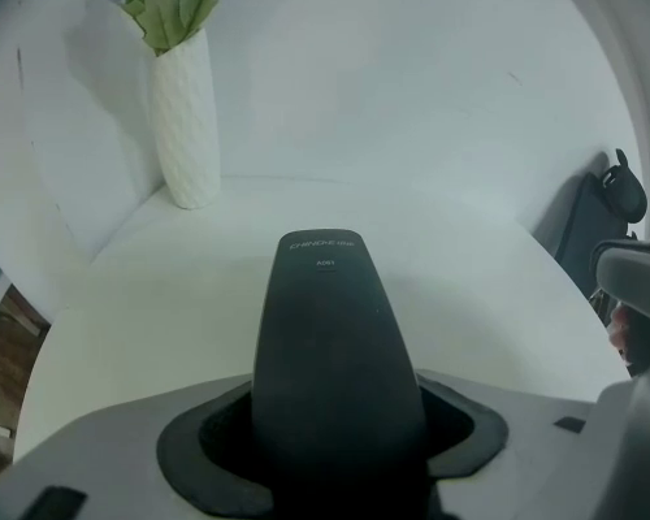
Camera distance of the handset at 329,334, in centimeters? 7.8
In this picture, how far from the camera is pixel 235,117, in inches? 9.6
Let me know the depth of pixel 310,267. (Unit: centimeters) 10.4
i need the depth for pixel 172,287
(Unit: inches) 5.6
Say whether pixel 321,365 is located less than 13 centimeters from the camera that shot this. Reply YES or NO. YES.
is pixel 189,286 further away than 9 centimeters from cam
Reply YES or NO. YES.
